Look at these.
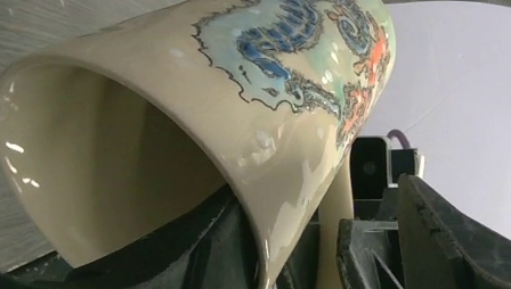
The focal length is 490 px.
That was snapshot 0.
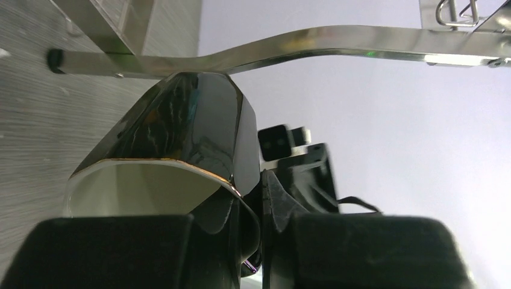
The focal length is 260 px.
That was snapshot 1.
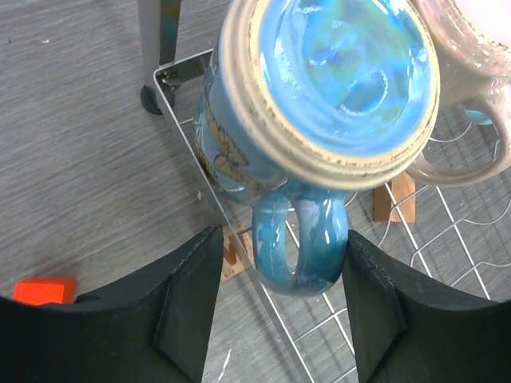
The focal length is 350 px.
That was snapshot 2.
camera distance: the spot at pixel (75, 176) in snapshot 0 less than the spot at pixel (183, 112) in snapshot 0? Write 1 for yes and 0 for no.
0
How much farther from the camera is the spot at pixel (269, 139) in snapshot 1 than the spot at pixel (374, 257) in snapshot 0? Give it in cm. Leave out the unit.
12.1
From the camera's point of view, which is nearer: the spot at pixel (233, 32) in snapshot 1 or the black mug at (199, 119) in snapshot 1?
black mug at (199, 119) in snapshot 1
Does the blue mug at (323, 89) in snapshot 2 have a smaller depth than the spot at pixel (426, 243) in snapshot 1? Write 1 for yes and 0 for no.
0
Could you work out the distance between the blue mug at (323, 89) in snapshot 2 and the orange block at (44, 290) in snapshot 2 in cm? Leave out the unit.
19.5
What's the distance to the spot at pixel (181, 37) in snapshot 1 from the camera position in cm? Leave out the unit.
57.5
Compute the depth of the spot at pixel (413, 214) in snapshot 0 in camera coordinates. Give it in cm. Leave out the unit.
11.7
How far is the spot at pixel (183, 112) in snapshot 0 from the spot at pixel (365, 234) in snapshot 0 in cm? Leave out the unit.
10.6
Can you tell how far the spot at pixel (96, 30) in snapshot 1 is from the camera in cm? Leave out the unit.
21.0
